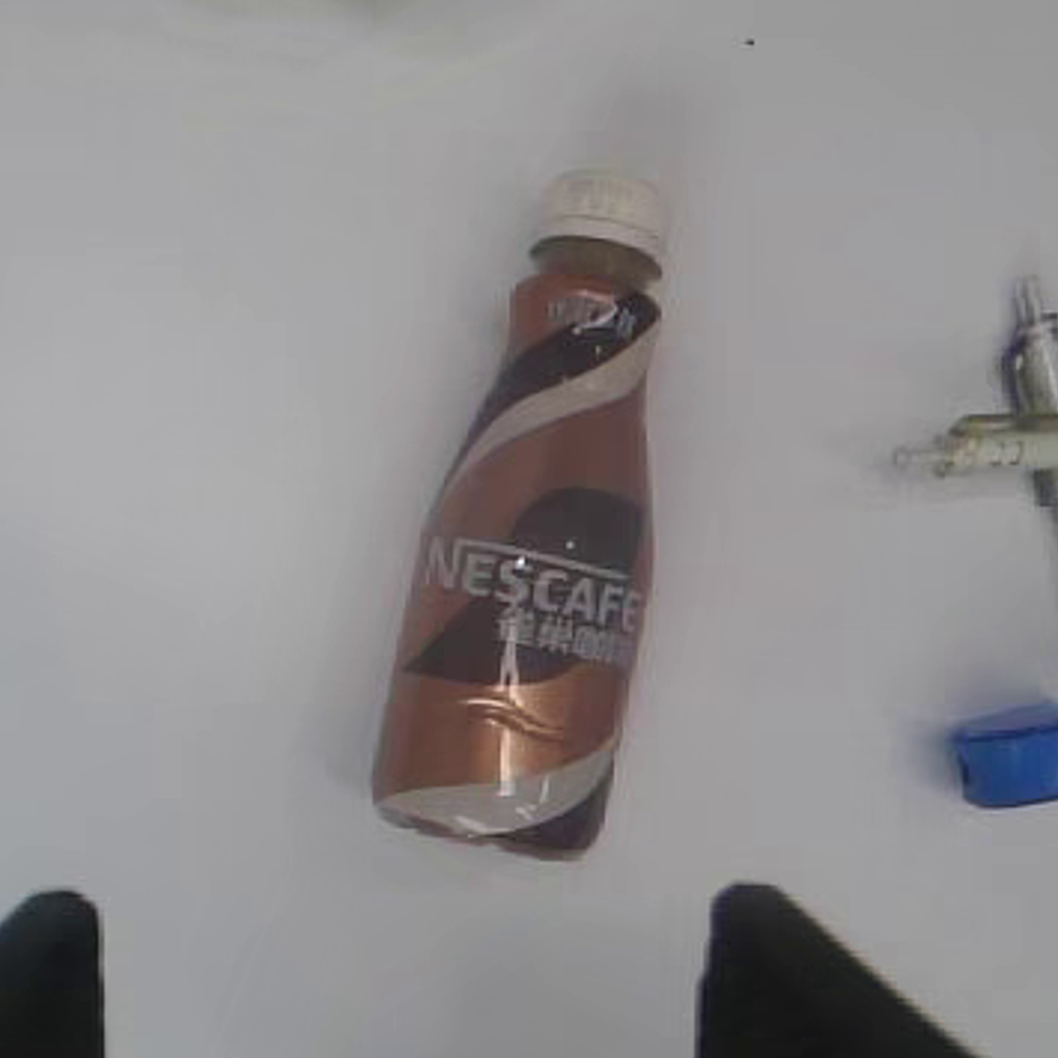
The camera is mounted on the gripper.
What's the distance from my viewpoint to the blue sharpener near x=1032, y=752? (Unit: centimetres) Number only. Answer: 35.9
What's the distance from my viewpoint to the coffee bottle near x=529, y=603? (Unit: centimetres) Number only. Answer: 33.6
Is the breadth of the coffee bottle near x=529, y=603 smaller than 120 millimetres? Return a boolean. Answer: true
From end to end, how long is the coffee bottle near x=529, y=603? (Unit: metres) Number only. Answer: 0.163
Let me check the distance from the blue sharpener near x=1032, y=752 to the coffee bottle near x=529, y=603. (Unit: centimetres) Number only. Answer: 13.2
